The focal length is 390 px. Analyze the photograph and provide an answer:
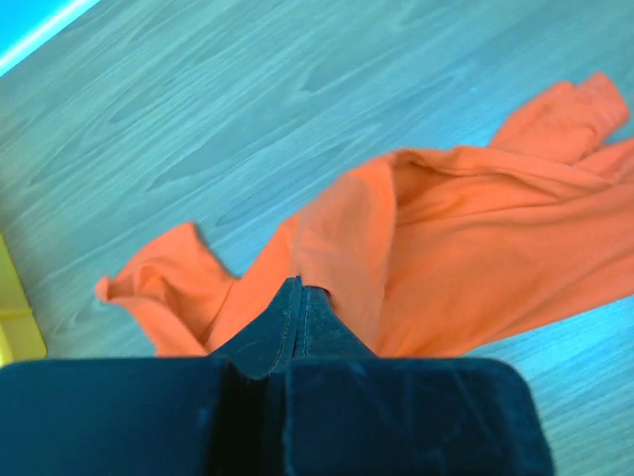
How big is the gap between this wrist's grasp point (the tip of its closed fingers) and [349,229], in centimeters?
10.4

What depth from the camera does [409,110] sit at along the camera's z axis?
35.3cm

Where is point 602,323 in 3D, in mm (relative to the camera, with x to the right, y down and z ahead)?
(223, 63, 303)

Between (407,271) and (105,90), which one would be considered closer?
(407,271)

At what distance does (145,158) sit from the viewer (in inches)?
16.02

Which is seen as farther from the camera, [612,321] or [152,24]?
[152,24]

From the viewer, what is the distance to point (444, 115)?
34.5cm

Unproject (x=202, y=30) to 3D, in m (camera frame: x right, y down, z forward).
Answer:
(-0.125, -0.227, 0.408)

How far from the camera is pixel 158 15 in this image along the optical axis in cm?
42.2

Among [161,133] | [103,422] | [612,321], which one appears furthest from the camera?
[161,133]

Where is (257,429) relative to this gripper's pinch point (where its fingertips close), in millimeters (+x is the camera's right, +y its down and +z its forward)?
(-3, 11, -93)

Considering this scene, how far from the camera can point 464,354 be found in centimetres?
31.7

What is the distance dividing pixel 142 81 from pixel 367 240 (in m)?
0.33

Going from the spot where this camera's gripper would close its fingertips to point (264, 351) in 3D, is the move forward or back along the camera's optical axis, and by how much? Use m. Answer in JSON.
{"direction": "back", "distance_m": 0.070}

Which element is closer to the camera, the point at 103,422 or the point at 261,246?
the point at 103,422

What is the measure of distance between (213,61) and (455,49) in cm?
24.0

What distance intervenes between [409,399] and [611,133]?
0.37 meters

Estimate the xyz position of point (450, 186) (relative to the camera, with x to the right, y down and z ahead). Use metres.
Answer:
(0.108, -0.047, 0.319)

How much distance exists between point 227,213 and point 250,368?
0.33m

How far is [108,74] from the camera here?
0.43 m

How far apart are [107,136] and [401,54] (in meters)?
0.32

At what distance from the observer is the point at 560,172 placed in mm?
288

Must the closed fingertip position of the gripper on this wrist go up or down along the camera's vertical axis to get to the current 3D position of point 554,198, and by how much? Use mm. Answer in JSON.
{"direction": "up", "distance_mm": 51}

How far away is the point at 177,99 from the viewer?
1.331 feet

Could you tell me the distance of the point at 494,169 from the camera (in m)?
0.30

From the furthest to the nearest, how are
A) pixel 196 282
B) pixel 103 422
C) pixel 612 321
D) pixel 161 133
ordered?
pixel 161 133
pixel 196 282
pixel 612 321
pixel 103 422

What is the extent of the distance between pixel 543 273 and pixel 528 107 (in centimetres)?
13.6
